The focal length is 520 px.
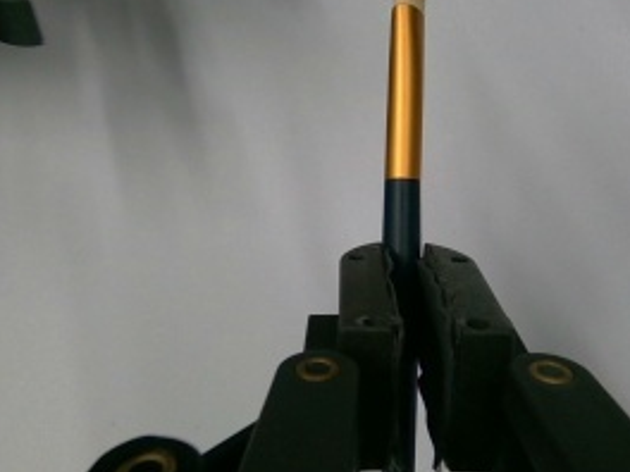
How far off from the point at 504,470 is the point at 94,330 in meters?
0.167

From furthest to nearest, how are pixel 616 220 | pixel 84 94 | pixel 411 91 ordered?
pixel 84 94, pixel 616 220, pixel 411 91

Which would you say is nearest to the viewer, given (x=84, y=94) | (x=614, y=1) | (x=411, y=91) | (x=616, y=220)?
(x=411, y=91)

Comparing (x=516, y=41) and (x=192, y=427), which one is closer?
(x=192, y=427)

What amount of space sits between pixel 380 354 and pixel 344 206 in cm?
12.3

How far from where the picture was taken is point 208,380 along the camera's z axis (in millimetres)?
177

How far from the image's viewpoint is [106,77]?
0.814 ft

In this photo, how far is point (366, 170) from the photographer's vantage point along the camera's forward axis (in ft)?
0.643

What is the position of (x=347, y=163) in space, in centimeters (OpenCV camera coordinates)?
(1.3, -2.8, 19.9)

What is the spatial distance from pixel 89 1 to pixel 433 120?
0.191 m

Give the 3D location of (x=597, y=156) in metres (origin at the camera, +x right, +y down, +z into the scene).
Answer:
(0.099, -0.028, 0.176)

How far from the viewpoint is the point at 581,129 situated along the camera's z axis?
0.596 ft

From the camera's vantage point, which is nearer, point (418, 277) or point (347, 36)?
point (418, 277)

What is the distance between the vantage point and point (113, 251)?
0.683 ft

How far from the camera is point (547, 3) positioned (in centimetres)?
20.8

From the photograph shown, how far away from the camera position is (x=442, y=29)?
21.4cm

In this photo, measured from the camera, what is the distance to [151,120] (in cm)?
23.1

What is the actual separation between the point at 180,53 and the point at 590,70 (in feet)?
0.575

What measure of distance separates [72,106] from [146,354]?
128 mm

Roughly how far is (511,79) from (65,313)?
0.193m

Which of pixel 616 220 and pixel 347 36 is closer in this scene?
pixel 616 220

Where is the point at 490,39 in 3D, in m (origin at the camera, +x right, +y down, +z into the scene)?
(0.071, -0.080, 0.207)

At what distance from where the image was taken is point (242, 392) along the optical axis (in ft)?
0.567
